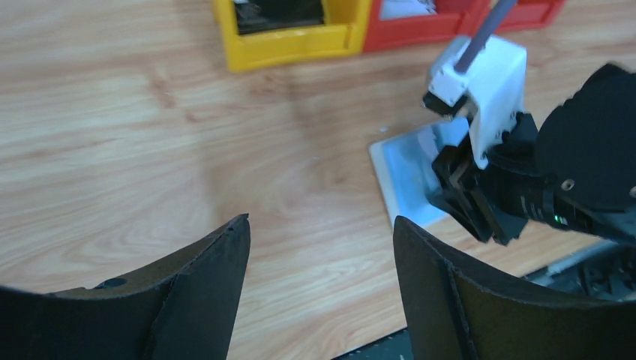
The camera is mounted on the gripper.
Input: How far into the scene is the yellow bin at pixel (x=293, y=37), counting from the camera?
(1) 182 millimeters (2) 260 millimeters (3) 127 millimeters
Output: (2) 260 millimeters
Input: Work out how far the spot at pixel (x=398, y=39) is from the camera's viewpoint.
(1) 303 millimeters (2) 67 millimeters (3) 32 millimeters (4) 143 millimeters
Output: (1) 303 millimeters
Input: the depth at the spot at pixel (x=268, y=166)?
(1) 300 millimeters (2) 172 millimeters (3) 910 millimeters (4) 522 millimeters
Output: (1) 300 millimeters
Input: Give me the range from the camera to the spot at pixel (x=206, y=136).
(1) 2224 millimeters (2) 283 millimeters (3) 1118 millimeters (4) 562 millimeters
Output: (2) 283 millimeters
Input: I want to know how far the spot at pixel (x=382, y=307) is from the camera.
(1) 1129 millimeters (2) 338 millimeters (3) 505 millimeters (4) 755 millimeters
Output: (2) 338 millimeters
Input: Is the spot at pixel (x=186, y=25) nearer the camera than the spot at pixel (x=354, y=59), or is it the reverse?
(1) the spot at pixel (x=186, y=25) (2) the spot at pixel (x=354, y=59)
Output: (1) the spot at pixel (x=186, y=25)
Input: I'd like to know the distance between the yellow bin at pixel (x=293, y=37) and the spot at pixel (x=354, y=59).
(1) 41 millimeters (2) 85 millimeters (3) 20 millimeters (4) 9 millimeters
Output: (2) 85 millimeters
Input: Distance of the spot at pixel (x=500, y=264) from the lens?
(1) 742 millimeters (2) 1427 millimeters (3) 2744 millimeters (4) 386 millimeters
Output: (4) 386 millimeters
